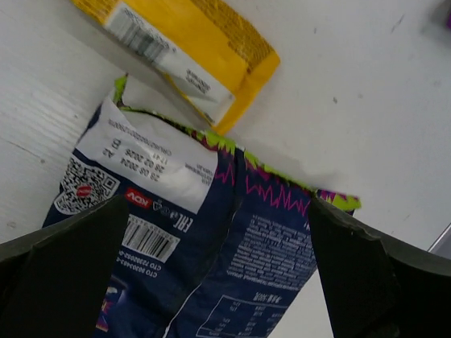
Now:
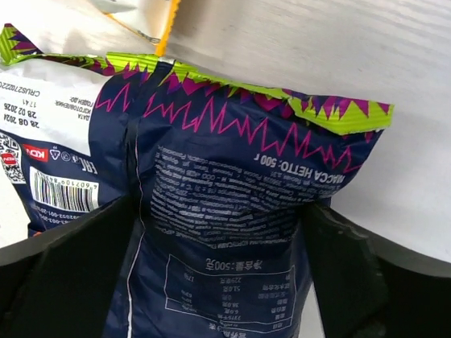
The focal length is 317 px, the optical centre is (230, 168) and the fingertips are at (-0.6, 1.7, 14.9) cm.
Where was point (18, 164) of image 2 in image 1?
[97, 200]
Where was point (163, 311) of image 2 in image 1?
out of view
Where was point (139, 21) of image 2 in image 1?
[212, 109]
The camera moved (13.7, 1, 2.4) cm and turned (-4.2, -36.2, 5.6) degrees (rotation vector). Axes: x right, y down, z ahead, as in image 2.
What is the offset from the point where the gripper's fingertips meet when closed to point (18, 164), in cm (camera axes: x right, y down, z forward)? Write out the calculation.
Match in image 1: (97, 200)
Lens distortion: small
Corrected for the turn = (97, 200) rotated by (4.2, 36.2, -5.6) degrees = (308, 177)
Parallax in x = 308 - 18 = 290 px
Pixels from centre = 308 - 230 = 78 px
Depth = (focal length · move right - pixels from centre · move ahead) / parallax = (317 · 13.7 - 78 · 2.4) / 290 = (4342.9 - 187.2) / 290 = 4155.7 / 290 = 14.3 cm
Right of the camera = (x - centre x) · depth / focal length = (18 - 230) · 14.3 / 317 = -9.6 cm
Down from the camera = (y - centre y) · depth / focal length = (164 - 168) · 14.3 / 317 = -0.2 cm
Offset = (right, down, depth) - fingertips = (-9.6, -0.2, 14.3) - (-0.6, 1.7, 14.9) = (-9.0, -1.9, -0.6) cm
Between the fingers? no
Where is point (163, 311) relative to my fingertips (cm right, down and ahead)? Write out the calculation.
Match in image 1: out of view, so can't triangulate
Depth ≈ 15.3 cm
Right of the camera = (x - centre x) · depth / focal length = (163 - 230) · 15.3 / 317 = -3.2 cm
Down from the camera = (y - centre y) · depth / focal length = (311 - 168) · 15.3 / 317 = 6.9 cm
Offset = (right, down, depth) - fingertips = (-3.2, 6.9, 15.3) - (-0.6, 1.7, 14.9) = (-2.6, 5.2, 0.4) cm
Between the fingers? no
